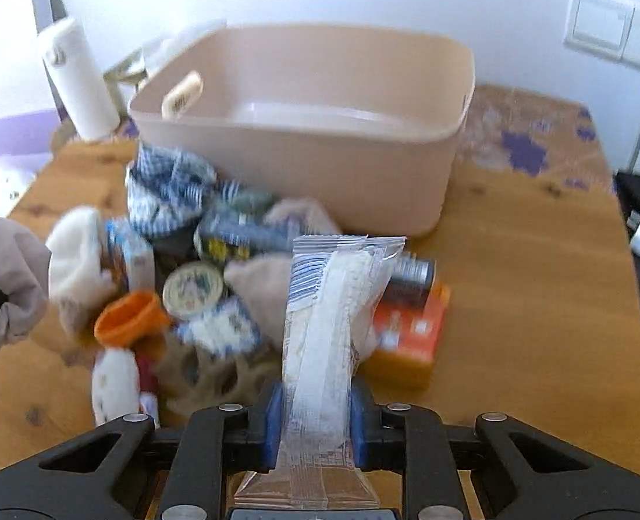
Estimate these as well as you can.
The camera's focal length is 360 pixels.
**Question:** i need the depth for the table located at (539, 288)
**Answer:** About 26.3 cm

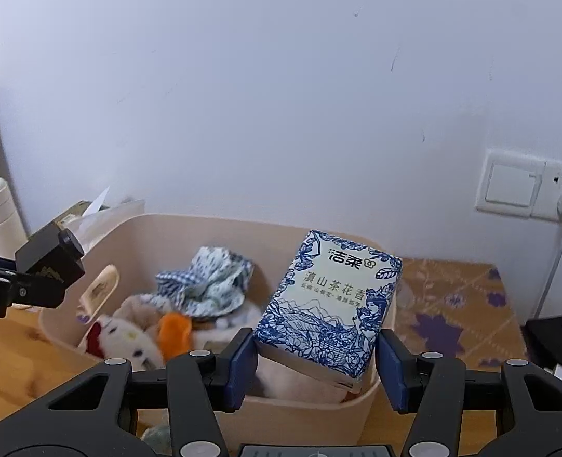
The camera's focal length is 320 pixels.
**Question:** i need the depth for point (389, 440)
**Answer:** About 24.2 cm

